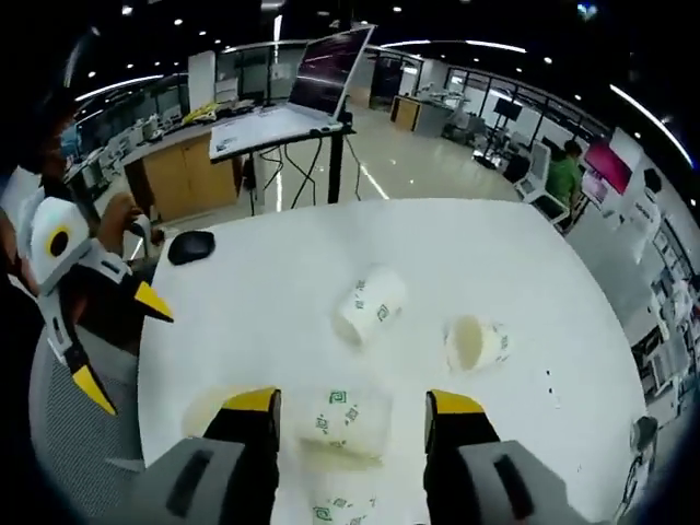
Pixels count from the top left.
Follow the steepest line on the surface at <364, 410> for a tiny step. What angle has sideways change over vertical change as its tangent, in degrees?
About 79 deg.
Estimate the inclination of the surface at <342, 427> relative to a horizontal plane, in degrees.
About 25 deg.
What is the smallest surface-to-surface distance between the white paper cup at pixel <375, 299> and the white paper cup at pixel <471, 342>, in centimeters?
About 7.4 cm.
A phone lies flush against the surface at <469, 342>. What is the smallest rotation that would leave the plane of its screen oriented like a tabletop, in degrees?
About 84 deg.
